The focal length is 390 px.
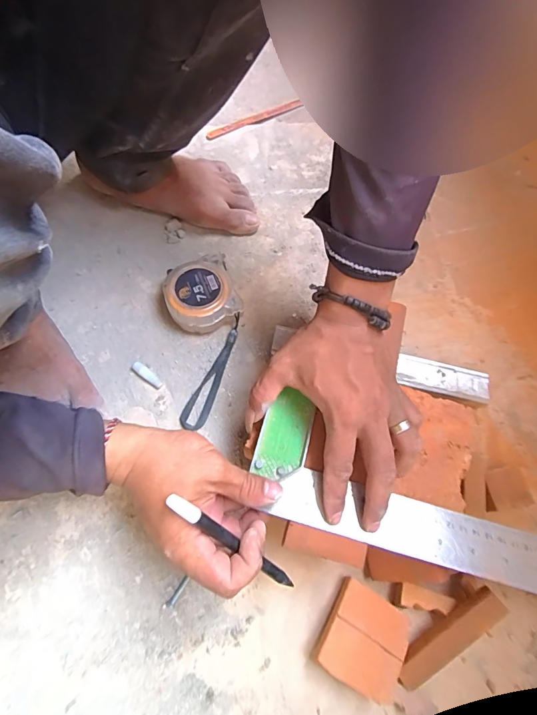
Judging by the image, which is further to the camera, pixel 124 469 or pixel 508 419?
pixel 508 419

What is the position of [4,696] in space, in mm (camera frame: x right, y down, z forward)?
(-205, 265, 302)

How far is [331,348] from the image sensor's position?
0.292 meters

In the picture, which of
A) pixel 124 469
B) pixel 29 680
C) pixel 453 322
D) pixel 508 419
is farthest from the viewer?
pixel 453 322

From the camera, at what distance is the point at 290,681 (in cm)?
31.3

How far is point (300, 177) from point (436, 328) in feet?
0.880

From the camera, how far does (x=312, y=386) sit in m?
0.292

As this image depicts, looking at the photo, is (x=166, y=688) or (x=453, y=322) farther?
(x=453, y=322)

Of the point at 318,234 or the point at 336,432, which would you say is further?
the point at 318,234

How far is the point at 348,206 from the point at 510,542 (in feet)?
0.919

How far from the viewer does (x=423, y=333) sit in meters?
0.440

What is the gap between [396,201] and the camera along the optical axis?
0.246 m

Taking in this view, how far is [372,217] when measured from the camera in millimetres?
252

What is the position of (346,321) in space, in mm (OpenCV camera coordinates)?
(58, -27, 289)

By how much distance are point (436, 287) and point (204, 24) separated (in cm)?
34.7

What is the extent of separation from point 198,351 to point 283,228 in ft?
0.636

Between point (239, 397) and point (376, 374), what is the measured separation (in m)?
0.159

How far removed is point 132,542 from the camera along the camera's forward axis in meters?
0.347

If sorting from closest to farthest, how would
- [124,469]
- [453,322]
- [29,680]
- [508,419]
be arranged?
1. [124,469]
2. [29,680]
3. [508,419]
4. [453,322]

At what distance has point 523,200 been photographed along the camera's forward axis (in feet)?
1.724

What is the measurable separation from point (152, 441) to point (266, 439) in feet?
0.301

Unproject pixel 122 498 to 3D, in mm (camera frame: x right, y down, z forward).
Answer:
(-135, 131, 359)

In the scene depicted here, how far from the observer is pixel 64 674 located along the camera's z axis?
0.308 m
